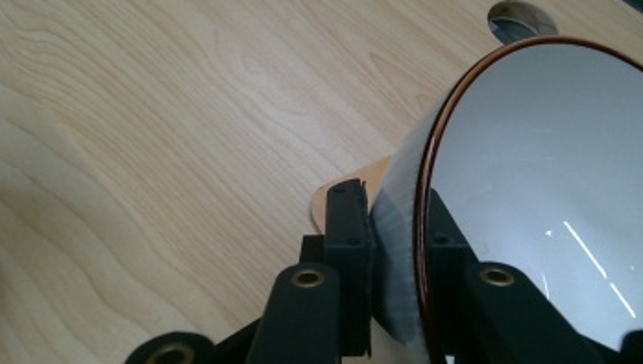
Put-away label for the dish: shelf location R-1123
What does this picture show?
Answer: A black gripper holds the brown rim of a pale, shiny bowl-like dish over a light wood-grain surface.
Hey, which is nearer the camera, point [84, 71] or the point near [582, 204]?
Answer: the point near [582, 204]
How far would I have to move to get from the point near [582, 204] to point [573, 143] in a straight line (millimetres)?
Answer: around 25 mm
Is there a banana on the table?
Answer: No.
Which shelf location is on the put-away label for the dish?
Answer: The shelf location is R-1123.
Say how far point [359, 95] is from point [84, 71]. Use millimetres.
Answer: around 150 mm
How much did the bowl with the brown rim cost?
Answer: Can't tell from the photo.
